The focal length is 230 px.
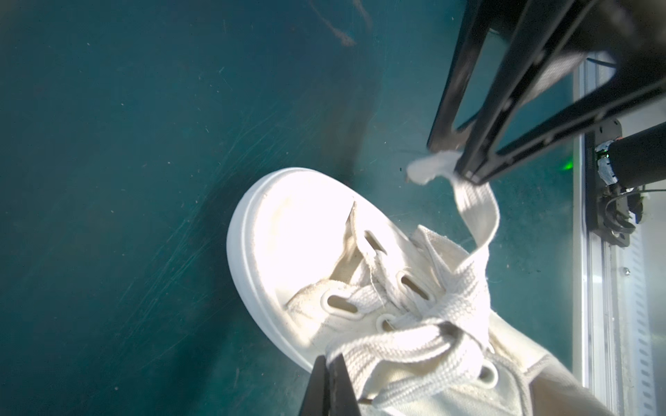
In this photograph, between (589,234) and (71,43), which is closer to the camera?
(71,43)

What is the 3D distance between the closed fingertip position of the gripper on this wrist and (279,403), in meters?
0.077

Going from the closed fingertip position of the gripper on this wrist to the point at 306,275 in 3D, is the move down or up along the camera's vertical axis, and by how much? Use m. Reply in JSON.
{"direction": "up", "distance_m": 0.026}

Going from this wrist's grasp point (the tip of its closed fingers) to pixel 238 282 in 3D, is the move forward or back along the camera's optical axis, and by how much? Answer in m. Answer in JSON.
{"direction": "forward", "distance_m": 0.025}

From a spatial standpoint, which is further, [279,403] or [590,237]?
[590,237]

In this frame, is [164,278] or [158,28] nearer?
[164,278]

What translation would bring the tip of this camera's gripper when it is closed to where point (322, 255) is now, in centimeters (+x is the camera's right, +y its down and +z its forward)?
(-0.3, -3.5, 3.4)

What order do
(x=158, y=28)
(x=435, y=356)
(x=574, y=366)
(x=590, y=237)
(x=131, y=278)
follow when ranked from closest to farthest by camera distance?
(x=435, y=356) < (x=131, y=278) < (x=158, y=28) < (x=574, y=366) < (x=590, y=237)

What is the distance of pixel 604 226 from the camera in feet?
0.959

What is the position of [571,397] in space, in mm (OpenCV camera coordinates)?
(123, 82, 118)

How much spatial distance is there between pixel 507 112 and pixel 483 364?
104mm

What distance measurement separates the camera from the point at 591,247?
289 millimetres

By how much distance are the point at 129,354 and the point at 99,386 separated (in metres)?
0.017

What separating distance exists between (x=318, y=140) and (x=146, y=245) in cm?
13.2

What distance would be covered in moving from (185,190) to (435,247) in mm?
153

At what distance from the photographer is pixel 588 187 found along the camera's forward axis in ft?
1.013

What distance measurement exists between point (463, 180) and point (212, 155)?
6.06 inches

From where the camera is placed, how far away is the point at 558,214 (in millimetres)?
279

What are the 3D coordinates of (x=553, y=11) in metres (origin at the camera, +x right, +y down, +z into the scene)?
(0.074, -0.066, 0.078)

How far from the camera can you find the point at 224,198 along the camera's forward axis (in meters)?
0.154

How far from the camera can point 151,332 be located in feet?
0.421

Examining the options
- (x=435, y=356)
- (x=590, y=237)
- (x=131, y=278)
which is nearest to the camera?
(x=435, y=356)

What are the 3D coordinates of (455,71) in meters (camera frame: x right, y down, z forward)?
(0.070, -0.080, 0.130)

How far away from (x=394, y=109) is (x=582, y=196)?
290 millimetres

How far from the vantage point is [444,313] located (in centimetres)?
9.9

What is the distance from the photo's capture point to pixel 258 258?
11.3 cm

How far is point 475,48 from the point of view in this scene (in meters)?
0.123
